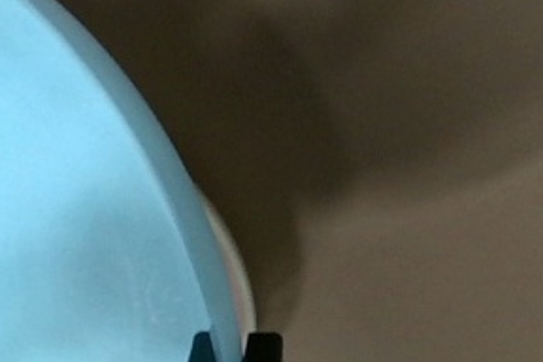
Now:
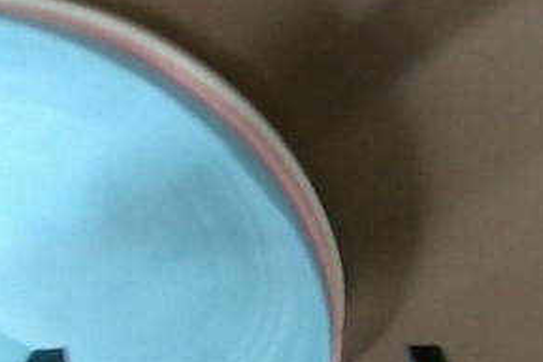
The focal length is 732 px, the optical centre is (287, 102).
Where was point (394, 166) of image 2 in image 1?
[299, 225]
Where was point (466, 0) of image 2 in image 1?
[348, 115]
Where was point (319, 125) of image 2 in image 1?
[242, 190]
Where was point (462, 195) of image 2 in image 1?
[350, 249]
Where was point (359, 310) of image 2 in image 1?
[274, 325]
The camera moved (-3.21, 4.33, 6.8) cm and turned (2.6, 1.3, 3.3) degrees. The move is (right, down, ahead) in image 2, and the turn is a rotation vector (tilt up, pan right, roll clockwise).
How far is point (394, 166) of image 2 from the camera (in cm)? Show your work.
Match in image 1: (299, 225)
Lens distortion: small
Without the rotation = (299, 225) rotated by (-2.6, -1.3, -3.3) degrees = (291, 259)
Disparity in x = 291 - 394 = -103 px
Pixels from centre = 291 - 287 = 4 px
Depth = (focal length * move right - pixels from centre * move ahead) / disparity = (732 * (-3.21) - 4 * 6.8) / (-103) = (-2349.72 - 27.2) / (-103) = -2376.92 / (-103) = 23.1 cm
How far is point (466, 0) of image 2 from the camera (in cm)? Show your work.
Match in image 1: (348, 115)
Lens distortion: small
Without the rotation = (348, 115) rotated by (-2.6, -1.3, -3.3) degrees = (333, 145)
Disparity in y = 145 - 0 = 145 px
Pixels from centre = 145 - 102 = 43 px
Depth = (focal length * move down - pixels from centre * move ahead) / disparity = (732 * 4.33 - 43 * 6.8) / 145 = (3169.56 - 292.4) / 145 = 2877.16 / 145 = 19.8 cm
